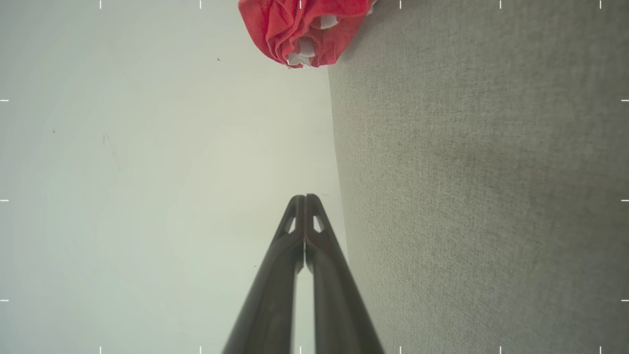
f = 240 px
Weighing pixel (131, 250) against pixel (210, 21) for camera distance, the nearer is pixel (210, 21).
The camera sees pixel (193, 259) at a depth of 64.2 centimetres.
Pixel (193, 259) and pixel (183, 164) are 25.6 centimetres apart.
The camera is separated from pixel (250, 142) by 57.4 centimetres.
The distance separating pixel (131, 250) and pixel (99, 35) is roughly 48.5 centimetres.
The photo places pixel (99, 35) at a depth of 45.7 centimetres.
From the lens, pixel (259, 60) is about 52.4 centimetres away.
